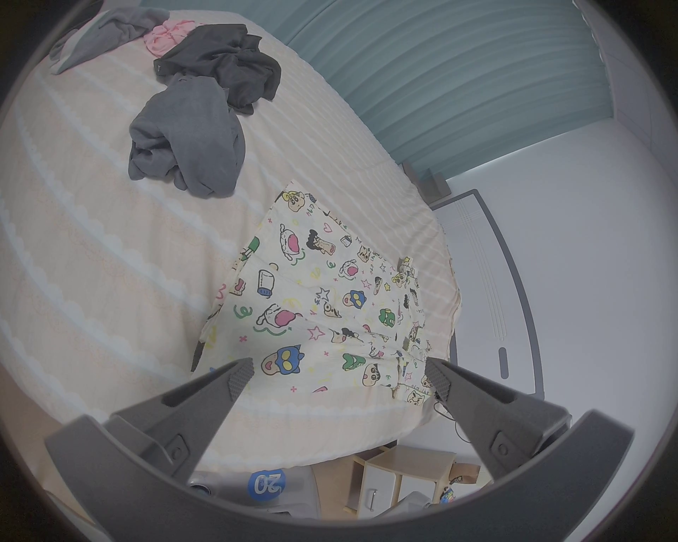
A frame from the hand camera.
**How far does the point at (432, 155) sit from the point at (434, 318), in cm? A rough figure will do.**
146 centimetres

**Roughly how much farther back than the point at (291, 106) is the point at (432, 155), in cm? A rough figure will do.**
94 centimetres

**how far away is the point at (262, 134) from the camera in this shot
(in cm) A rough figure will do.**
29 centimetres

